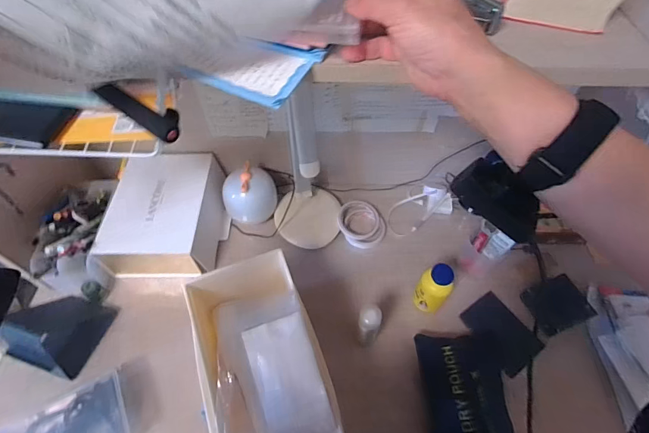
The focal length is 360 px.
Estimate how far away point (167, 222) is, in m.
0.715
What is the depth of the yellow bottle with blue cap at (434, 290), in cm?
65.9
